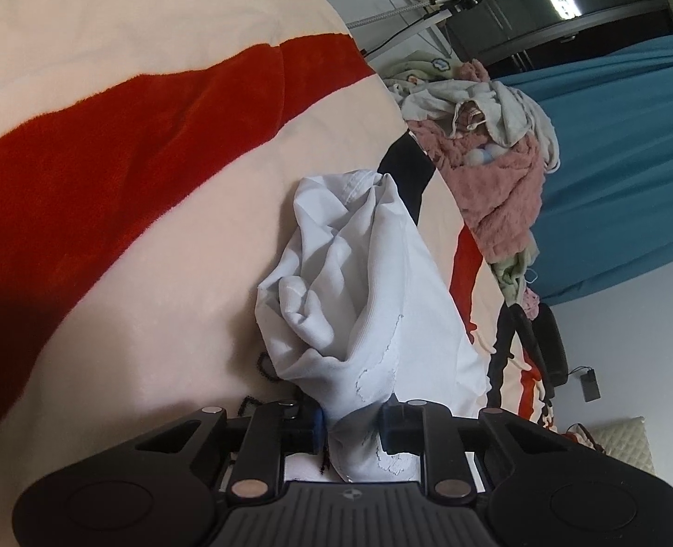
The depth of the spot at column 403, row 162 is 18.8 in.
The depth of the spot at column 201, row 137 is 7.0 in.
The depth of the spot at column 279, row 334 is 5.2 in.
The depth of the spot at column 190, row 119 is 6.8 in.
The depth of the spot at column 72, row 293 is 4.0 in.
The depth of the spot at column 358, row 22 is 42.0 in.
